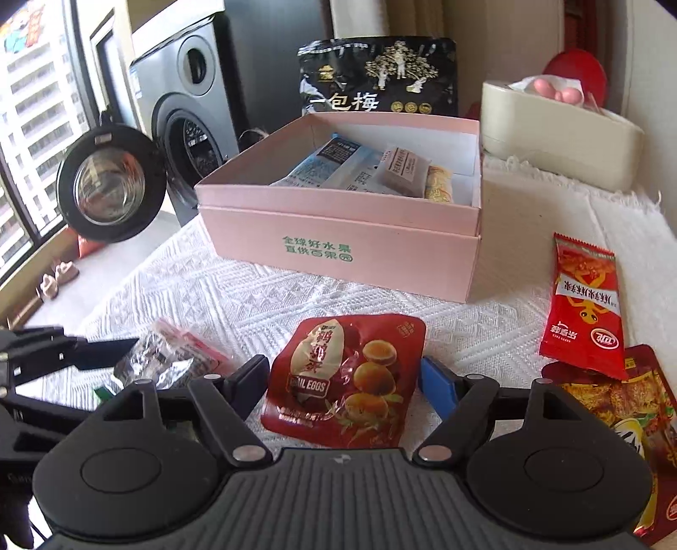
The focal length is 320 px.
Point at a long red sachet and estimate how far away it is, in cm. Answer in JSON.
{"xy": [586, 305], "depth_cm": 16.0}
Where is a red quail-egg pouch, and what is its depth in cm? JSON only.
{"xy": [351, 381], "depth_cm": 12.6}
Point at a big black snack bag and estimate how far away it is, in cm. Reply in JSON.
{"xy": [381, 81], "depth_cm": 36.6}
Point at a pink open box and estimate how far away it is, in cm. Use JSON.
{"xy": [339, 237], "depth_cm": 18.7}
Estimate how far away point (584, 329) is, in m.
0.148
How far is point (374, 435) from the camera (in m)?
0.113
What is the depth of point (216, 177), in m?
0.223
